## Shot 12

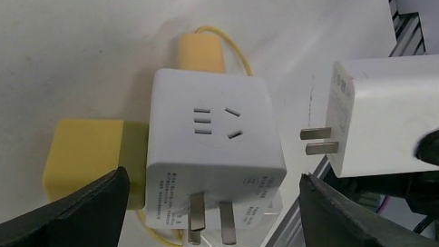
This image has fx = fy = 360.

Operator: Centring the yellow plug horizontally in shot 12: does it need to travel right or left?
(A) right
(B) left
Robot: A
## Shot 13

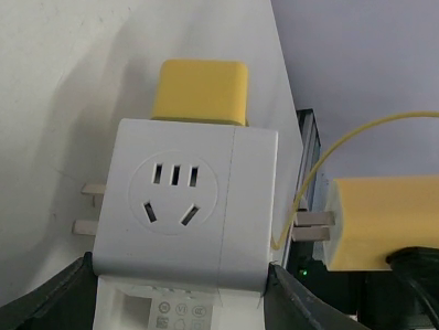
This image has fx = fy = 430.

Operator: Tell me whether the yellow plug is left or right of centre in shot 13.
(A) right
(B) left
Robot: A
